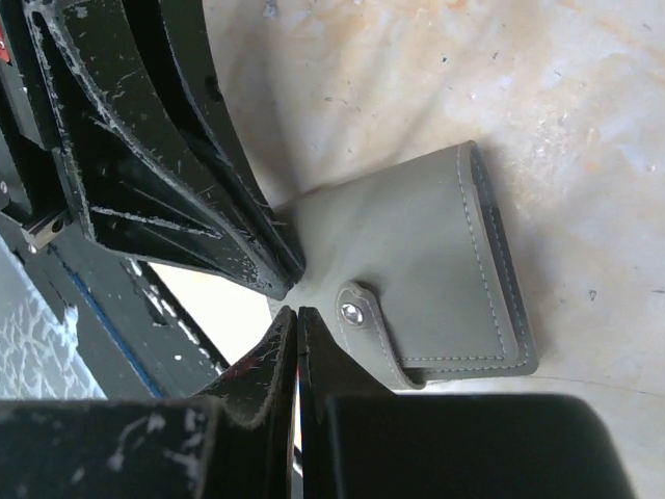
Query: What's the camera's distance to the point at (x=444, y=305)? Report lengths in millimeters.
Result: 155
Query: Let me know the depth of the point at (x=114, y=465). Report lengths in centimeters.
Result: 3.0
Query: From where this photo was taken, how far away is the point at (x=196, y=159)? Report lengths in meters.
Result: 0.148
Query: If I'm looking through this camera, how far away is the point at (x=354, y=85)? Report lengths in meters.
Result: 0.174
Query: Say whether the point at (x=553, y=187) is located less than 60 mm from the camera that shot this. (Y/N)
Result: N
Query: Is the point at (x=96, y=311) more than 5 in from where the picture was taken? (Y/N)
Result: Y
